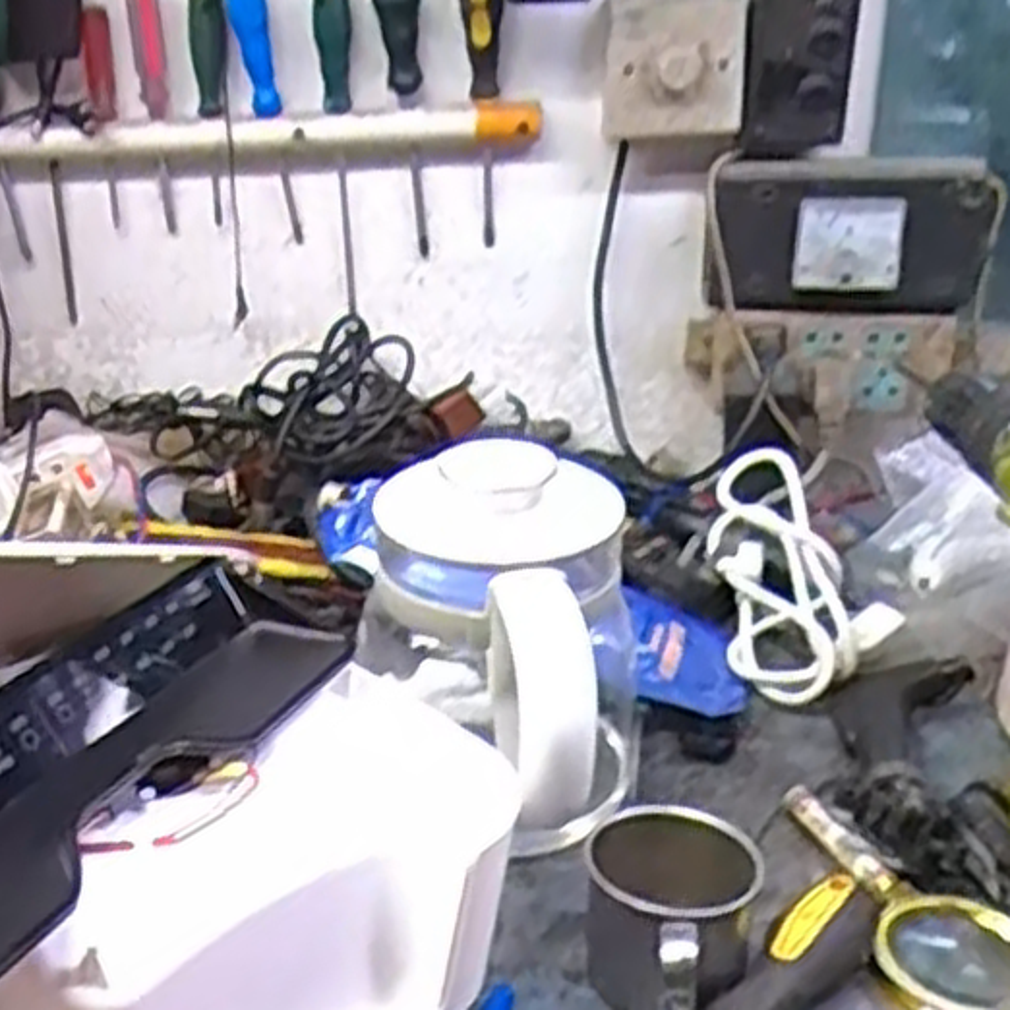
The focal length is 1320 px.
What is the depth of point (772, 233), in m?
0.854
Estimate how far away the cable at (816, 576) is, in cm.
81.1
